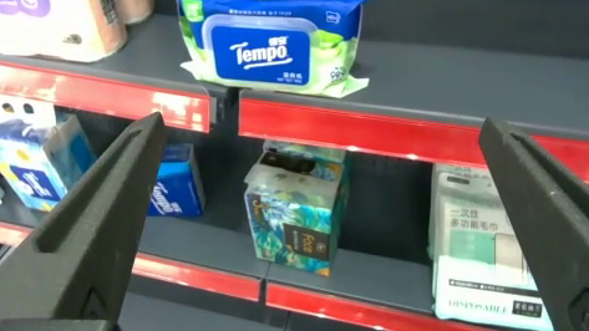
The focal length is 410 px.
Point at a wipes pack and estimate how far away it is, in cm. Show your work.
Pixel: (272, 41)
Edges: (182, 30), (356, 42)
Span in pixels = sqrt((356 - 182)^2 + (42 - 30)^2) = 174 px
Actual span ≈ 17.0 cm
Depth = focal length * actual span / span in pixels = 410 * 17.0 / 174 = 40.1 cm
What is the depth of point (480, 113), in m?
0.388
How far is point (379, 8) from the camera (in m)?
0.566
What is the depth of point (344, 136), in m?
0.410
